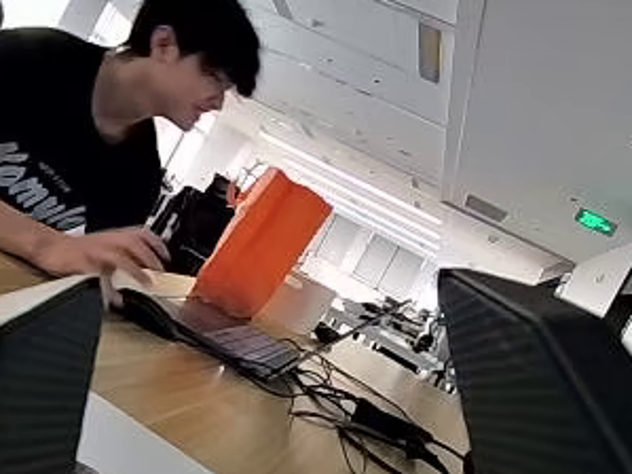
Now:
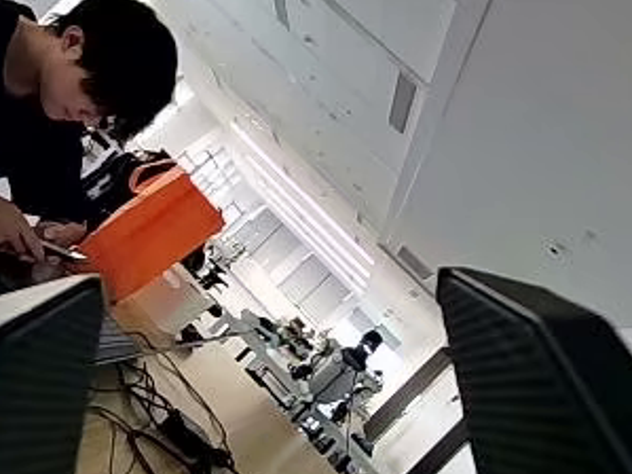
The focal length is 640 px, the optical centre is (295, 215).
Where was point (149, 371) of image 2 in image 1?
[316, 371]
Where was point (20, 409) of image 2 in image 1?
on the gripper
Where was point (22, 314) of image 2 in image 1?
on the gripper
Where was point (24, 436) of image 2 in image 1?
on the gripper
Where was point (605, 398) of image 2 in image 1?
on the gripper
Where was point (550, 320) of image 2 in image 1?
on the gripper
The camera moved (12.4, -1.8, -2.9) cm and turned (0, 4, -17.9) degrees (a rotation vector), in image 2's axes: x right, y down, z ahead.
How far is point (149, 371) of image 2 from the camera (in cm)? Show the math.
Match in image 1: (316, 371)
Lens distortion: small
With the camera's turn undone = (316, 371) rotated by (0, -4, 17.9) degrees = (223, 363)
Disparity in x = 223 - 149 = 74 px
Pixels from centre = 223 - 295 = -72 px
Depth = (focal length * move right - pixels from centre * move ahead) / disparity = (640 * 12.4 - (-72) * (-2.9)) / 74 = (7936 - 208.8) / 74 = 7727.2 / 74 = 104.4 cm
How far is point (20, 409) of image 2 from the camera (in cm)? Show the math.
Match in image 1: it moves with the camera, so can't triangulate
Depth ≈ 7.6 cm
